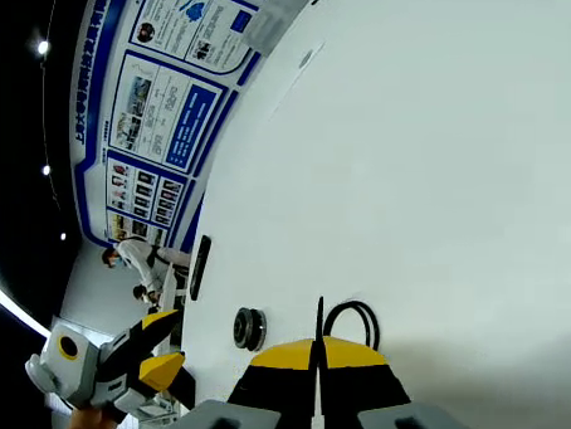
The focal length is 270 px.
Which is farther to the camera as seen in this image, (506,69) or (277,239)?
(277,239)

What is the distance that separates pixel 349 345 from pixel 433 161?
10.1 centimetres

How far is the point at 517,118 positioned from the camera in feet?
0.263

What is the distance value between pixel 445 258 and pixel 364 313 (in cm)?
5.5

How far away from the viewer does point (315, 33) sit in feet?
1.466

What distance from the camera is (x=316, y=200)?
22.4cm

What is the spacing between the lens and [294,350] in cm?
9.0

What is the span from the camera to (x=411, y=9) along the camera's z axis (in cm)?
17.7

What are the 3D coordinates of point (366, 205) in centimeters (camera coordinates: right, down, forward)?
(5.2, -0.6, 16.4)

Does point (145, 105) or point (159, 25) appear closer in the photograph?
point (159, 25)

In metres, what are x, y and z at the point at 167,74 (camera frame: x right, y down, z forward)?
(-1.072, -1.210, 1.955)

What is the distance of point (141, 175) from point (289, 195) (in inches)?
121.43

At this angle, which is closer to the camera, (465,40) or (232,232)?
(465,40)

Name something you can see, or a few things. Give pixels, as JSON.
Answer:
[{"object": "thin black rubber ring", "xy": [320, 317]}]

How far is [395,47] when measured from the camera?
7.31 inches

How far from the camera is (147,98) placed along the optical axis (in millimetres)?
2102

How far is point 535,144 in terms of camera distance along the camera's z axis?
7.1 centimetres

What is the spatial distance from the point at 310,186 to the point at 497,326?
195mm
